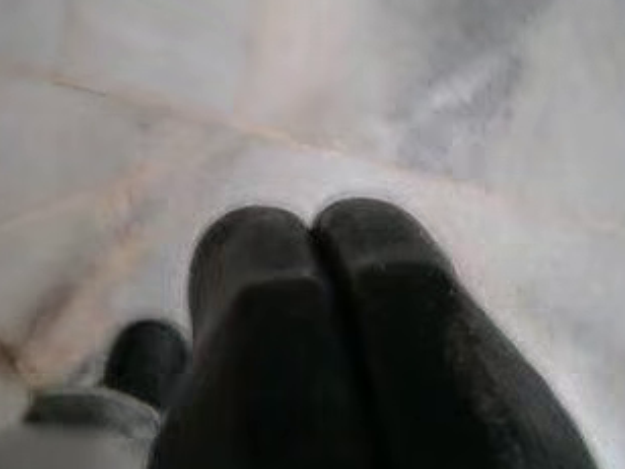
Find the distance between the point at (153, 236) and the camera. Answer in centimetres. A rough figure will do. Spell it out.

sixty-three centimetres

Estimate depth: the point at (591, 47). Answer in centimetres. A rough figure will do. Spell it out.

sixty-nine centimetres

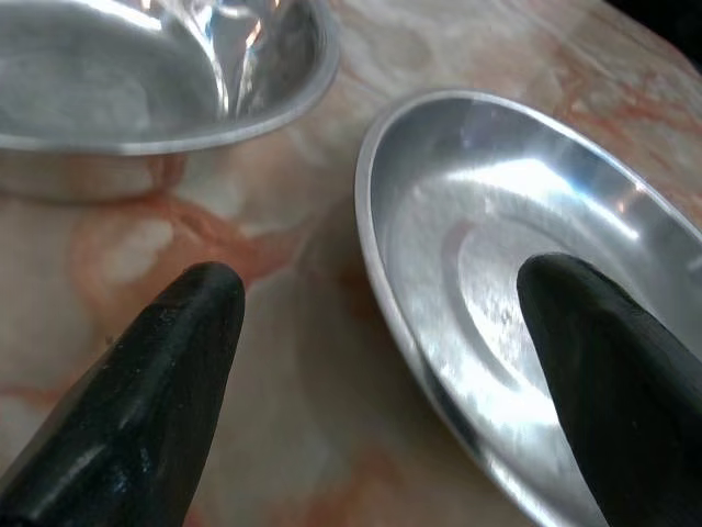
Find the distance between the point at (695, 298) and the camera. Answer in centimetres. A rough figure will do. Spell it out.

twenty centimetres

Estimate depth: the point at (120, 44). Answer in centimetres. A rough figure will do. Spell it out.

sixteen centimetres

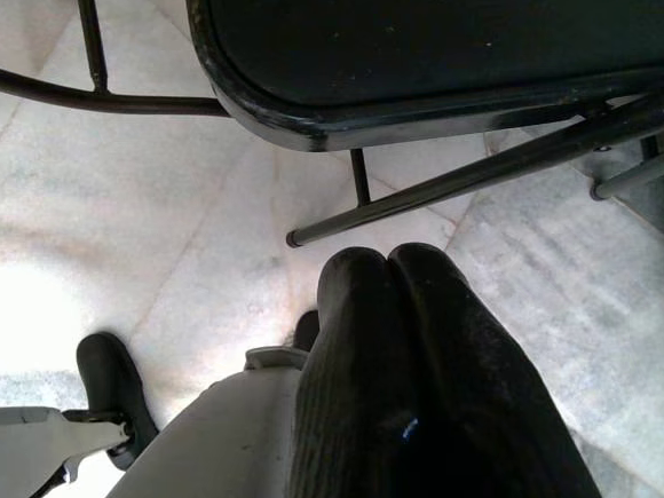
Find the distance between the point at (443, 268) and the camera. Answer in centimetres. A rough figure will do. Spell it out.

eight centimetres

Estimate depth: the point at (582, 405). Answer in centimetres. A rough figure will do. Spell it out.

sixty-four centimetres

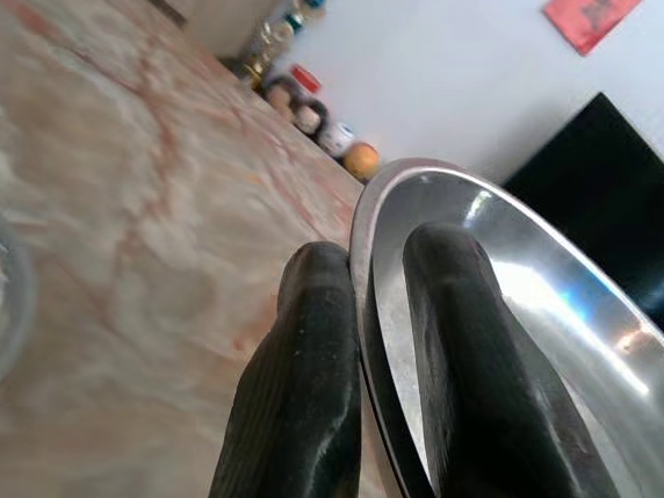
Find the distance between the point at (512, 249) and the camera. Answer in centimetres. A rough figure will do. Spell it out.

twenty centimetres

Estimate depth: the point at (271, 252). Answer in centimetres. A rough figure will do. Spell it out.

forty-five centimetres

